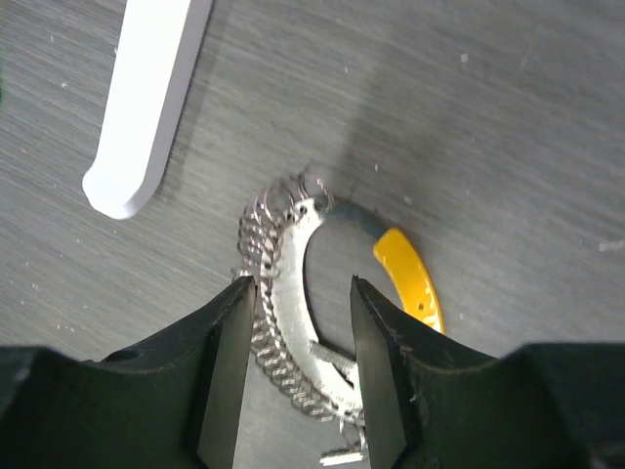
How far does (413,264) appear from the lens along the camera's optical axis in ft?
0.61

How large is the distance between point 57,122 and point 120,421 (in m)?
0.24

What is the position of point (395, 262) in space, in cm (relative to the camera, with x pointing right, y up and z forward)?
(4.3, -1.1, 18.9)

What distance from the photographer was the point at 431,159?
17.3 cm

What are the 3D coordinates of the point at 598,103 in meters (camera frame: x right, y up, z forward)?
(0.114, 0.053, 0.149)

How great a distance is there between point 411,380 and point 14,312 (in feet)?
1.11

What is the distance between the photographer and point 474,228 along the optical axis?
6.94 inches

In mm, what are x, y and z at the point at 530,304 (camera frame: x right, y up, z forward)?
(105, -31, 179)

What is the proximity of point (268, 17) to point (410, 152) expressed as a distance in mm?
91

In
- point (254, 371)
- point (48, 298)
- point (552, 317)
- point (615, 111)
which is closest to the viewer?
point (615, 111)

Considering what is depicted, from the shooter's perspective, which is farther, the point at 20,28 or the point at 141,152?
the point at 20,28

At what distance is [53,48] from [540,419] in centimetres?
27.3

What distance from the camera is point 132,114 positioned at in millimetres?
187

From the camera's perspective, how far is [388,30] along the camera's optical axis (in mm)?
163

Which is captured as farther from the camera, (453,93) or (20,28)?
(20,28)

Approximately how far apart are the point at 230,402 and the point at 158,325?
17.0 cm

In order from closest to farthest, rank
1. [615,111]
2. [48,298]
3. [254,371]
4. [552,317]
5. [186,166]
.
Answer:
1. [615,111]
2. [552,317]
3. [186,166]
4. [254,371]
5. [48,298]

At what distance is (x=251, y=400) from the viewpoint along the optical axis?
24.7 cm

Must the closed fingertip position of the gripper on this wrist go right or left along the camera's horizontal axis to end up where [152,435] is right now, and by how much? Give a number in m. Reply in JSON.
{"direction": "left", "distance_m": 0.021}

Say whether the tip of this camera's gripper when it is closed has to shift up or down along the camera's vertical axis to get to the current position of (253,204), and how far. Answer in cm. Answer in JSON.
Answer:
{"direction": "up", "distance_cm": 3.6}

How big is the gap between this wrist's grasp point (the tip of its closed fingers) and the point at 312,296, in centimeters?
6.4

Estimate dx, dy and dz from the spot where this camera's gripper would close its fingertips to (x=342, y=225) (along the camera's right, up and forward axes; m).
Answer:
(0.020, 0.025, 0.045)

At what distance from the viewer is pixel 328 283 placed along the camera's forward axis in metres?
0.21

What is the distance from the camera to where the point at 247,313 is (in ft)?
0.42

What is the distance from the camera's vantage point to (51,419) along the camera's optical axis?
0.04 metres

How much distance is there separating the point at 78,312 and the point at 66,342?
33 mm

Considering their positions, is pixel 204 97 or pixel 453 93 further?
pixel 204 97
